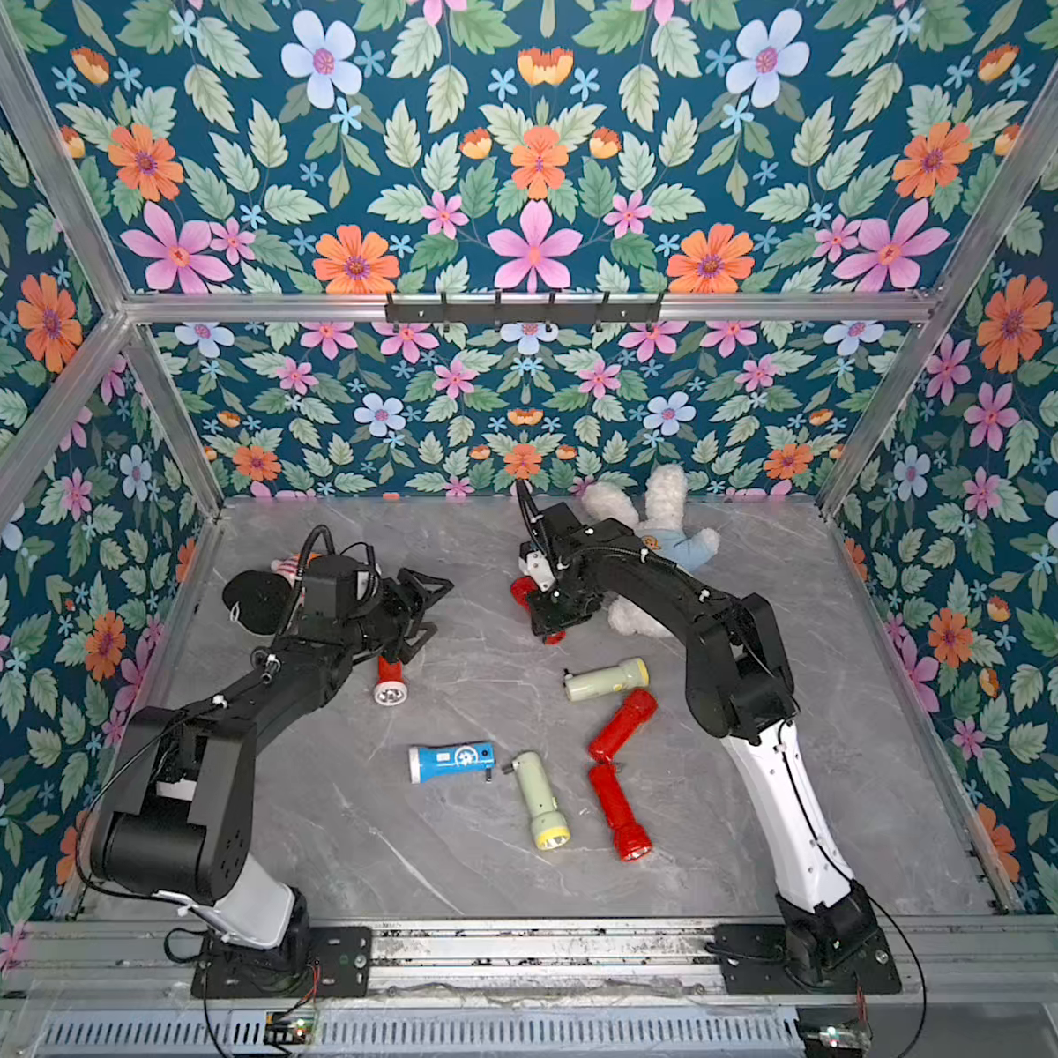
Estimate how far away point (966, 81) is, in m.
0.750
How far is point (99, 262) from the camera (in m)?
0.879
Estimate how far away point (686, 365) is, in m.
1.049
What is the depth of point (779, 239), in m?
0.887
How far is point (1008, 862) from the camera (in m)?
0.855
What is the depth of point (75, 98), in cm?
75.8
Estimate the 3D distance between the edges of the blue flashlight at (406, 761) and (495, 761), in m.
0.120
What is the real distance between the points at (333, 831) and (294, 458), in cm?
65.6
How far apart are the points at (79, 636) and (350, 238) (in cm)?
66.6
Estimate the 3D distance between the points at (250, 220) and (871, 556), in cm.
112.6
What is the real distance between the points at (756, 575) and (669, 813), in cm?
48.2
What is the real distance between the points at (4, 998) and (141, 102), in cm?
104.8
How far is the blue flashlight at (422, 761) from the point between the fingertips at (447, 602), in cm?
21.5
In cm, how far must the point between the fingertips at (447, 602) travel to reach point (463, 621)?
16.0
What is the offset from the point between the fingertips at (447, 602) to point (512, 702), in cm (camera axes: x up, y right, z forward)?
-15.4, 9.4, 6.6
